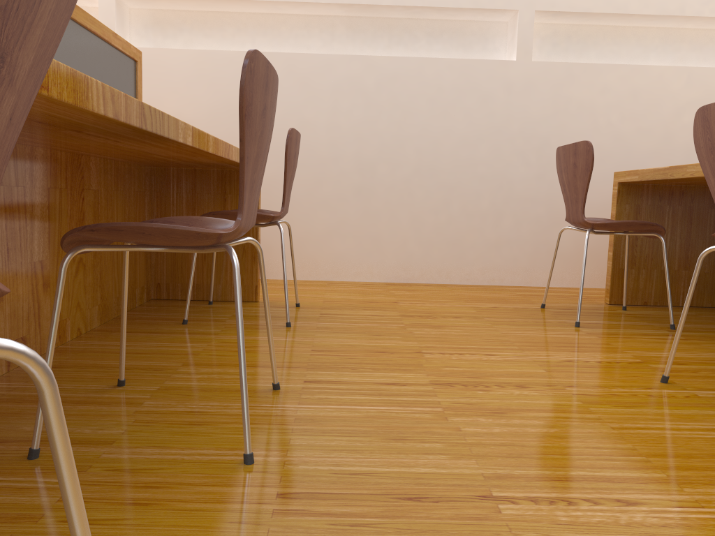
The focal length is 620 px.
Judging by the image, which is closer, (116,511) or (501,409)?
(116,511)

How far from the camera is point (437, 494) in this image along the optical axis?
3.11 feet

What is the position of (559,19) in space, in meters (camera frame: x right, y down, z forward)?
(1.12, -1.37, 3.42)

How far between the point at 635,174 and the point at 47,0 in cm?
266

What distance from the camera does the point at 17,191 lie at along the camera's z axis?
1.54 metres

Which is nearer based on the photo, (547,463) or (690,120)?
(547,463)

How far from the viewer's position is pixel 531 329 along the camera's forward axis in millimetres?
2241

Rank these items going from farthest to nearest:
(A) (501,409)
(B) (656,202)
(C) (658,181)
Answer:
(B) (656,202), (C) (658,181), (A) (501,409)

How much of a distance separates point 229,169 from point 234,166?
0.25 meters

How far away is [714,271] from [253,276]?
6.86ft

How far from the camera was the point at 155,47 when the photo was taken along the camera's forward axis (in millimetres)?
3462

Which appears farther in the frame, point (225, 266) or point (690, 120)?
point (690, 120)

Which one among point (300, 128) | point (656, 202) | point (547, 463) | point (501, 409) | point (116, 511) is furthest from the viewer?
point (300, 128)

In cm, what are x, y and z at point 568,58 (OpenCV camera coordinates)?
(119, -119, 351)

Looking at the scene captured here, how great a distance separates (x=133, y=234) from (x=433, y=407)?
0.72 meters

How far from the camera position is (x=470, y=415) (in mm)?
1305

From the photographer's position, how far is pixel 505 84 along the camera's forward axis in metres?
3.30

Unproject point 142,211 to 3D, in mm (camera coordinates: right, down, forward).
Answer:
(-861, -225, 2474)

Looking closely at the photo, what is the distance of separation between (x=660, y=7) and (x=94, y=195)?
2.99 metres

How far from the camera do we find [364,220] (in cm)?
337

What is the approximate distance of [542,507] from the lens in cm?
92

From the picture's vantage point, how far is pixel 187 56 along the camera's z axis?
3.26 meters

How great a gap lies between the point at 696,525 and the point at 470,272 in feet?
8.39
